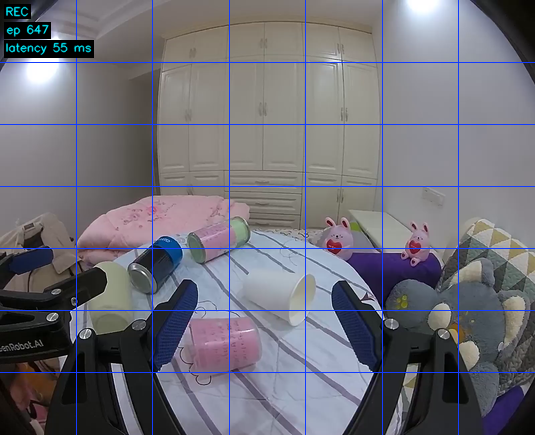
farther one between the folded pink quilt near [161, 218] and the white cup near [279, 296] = The folded pink quilt
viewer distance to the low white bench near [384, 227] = 1.29 meters
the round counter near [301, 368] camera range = 0.19 meters
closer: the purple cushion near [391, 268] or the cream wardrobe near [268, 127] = The purple cushion
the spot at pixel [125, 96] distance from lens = 2.19 meters
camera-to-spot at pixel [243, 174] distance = 2.03 meters
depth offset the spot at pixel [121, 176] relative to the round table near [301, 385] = 2.40 meters
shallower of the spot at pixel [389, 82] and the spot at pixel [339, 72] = The spot at pixel [389, 82]
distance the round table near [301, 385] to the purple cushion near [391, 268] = 0.64 meters
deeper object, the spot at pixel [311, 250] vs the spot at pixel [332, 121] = The spot at pixel [332, 121]
